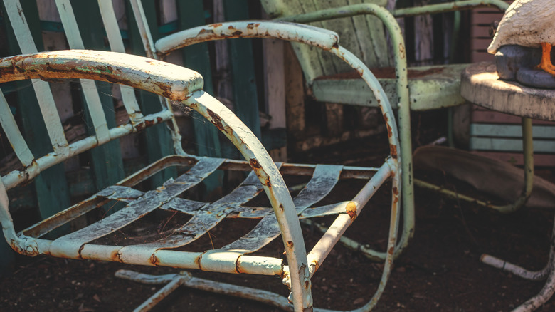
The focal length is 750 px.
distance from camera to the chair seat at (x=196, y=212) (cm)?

127.3 centimetres

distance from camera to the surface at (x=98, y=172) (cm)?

169.1 centimetres

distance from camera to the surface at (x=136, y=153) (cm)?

182.7 centimetres

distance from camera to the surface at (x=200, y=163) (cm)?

142.2 centimetres

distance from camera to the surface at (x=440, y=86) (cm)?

149.6 centimetres

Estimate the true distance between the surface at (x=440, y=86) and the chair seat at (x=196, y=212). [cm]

56.8 centimetres

